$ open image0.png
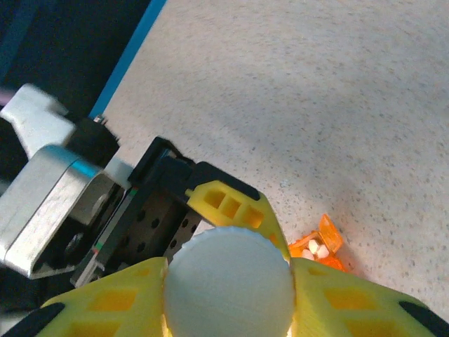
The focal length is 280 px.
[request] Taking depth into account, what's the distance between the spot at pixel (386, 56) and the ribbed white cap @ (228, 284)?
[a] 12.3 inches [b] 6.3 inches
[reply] a
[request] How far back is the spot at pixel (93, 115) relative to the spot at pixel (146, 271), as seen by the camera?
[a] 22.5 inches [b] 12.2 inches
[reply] a
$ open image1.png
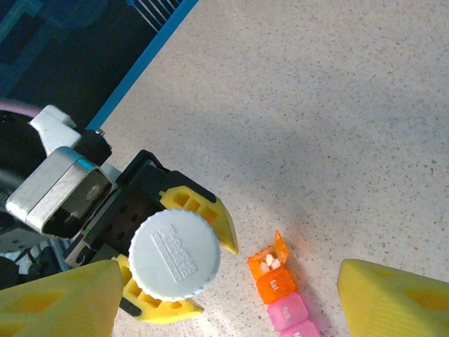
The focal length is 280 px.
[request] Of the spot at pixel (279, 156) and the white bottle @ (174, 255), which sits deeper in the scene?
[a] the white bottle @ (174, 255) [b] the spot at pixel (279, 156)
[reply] b
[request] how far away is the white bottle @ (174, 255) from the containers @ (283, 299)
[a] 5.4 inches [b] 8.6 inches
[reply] b
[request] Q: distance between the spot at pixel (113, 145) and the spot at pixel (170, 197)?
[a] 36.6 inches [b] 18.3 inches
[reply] b
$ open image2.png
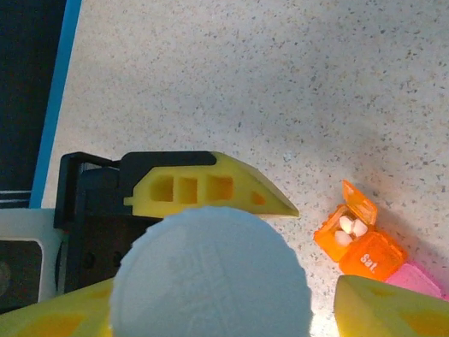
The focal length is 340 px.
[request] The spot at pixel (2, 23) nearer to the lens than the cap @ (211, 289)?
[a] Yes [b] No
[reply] b
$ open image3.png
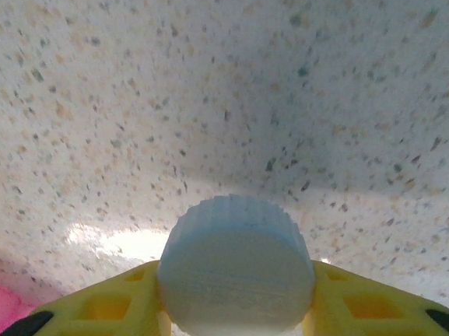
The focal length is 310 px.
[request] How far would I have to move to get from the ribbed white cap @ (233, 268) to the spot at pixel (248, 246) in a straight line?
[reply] 0.3 inches
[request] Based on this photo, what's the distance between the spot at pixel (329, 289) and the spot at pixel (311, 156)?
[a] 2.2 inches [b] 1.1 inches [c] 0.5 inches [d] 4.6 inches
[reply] a
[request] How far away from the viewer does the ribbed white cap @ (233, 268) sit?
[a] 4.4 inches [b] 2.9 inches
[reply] b
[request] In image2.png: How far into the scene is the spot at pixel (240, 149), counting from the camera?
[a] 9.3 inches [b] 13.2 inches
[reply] b
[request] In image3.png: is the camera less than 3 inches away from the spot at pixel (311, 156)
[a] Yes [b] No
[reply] b
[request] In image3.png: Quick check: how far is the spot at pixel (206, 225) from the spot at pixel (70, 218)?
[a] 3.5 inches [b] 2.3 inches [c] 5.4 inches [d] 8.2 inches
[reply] a
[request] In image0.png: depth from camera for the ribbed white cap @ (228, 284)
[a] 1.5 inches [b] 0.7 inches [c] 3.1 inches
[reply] c
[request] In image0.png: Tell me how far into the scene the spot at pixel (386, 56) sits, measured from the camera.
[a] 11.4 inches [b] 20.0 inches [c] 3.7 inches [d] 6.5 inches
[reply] a
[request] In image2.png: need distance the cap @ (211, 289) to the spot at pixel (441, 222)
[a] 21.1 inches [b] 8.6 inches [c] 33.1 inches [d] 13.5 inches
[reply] b
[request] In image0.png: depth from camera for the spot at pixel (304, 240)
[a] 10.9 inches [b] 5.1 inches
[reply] a
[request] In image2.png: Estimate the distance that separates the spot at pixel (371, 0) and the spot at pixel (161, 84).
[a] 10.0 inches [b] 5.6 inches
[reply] a
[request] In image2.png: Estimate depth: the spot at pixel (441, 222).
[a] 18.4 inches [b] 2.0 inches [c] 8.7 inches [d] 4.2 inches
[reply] c
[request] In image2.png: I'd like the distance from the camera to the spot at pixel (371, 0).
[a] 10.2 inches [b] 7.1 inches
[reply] a
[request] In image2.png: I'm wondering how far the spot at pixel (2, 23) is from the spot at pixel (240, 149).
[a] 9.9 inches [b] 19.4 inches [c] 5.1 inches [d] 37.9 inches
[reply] b
